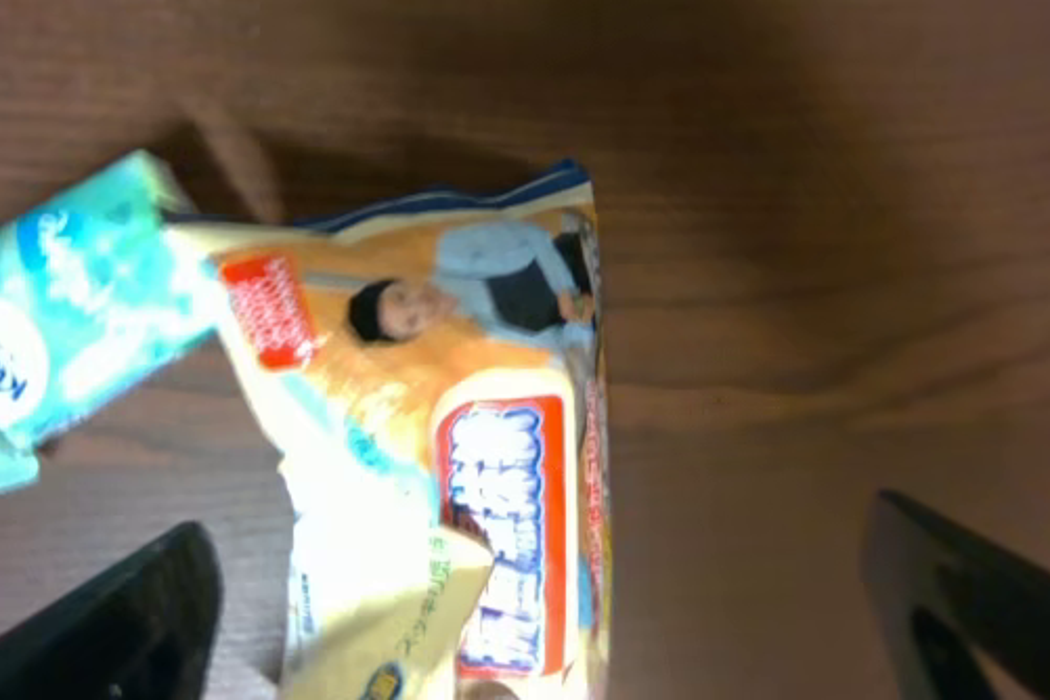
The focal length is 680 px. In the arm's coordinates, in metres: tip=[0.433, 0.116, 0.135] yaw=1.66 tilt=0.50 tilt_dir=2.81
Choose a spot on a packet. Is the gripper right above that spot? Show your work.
Packet: pixel (409, 323)
Spot straight below the gripper: (470, 489)
Error right in the picture: about -0.013 m
Error up in the picture: about 0.034 m
Picture right, in the arm's axes = (cos(yaw), sin(yaw)) = (cos(1.66), sin(1.66)) = (-0.089, 0.996)
Picture up, in the arm's axes = (-sin(yaw), cos(yaw)) = (-0.996, -0.089)
Move = error right * picture right + error up * picture up = -0.013 * (-0.089, 0.996) + 0.034 * (-0.996, -0.089) = (-0.033, -0.016) m
Goal = tip + move = (0.433, 0.116) + (-0.033, -0.016) = (0.400, 0.100) m
Length of the move = sqrt((-0.033)^2 + (-0.016)^2) = 0.037 m
Lined up (within 0.02 m)? 0.037 >= 0.02, so no
